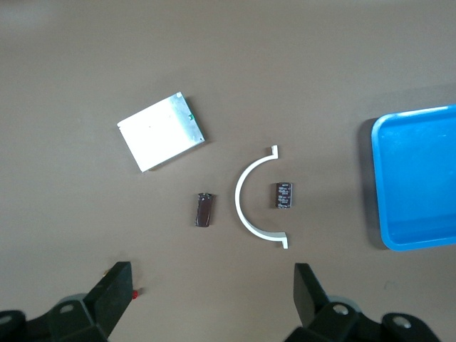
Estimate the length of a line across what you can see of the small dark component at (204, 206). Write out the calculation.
Physical size ~ 6.4 cm
Edge pixels: (202, 227), (206, 193)
Size in the image = sqrt((206 - 202)**2 + (227 - 193)**2) = 34 px
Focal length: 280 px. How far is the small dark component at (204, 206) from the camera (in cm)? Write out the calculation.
Distance = focal length * physical size / size in the image = 280 * 6.4 / 34 = 52.7 cm
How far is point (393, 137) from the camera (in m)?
0.540
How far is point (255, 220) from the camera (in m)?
0.553
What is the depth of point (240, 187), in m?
0.523
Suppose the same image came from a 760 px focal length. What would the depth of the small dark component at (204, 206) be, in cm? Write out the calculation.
Distance = focal length * physical size / size in the image = 760 * 6.4 / 34 = 143.1 cm
